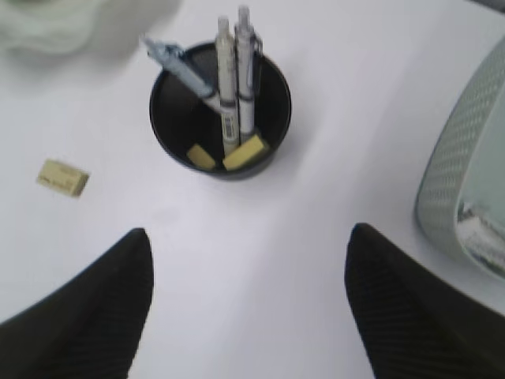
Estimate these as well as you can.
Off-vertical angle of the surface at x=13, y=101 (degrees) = 90
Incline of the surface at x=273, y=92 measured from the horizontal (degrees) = 76
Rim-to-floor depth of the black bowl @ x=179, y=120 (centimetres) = 8.8
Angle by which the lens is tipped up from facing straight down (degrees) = 4
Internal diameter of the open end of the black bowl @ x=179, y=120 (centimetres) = 7.4
